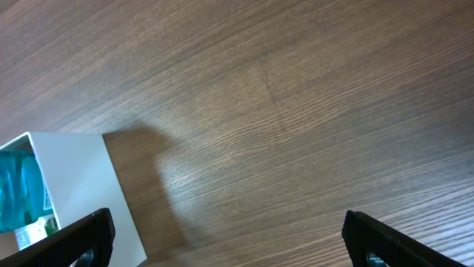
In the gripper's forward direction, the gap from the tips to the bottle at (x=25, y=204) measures 10.7cm.
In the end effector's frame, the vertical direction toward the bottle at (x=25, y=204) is down.
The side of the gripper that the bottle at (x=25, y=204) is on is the left.
